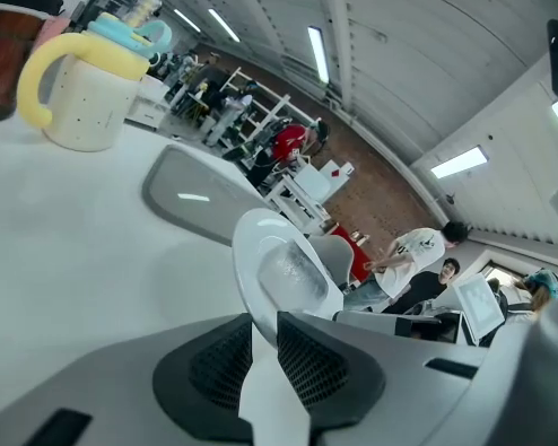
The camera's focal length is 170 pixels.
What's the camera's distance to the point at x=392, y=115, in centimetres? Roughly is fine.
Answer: ~218 cm
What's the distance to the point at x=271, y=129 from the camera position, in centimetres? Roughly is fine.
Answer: ~172 cm
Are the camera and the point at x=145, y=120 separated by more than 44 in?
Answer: Yes
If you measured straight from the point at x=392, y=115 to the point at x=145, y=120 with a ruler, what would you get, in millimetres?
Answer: ~3748 mm
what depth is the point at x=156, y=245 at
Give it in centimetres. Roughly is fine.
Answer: ~14 cm
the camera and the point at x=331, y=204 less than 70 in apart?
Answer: No
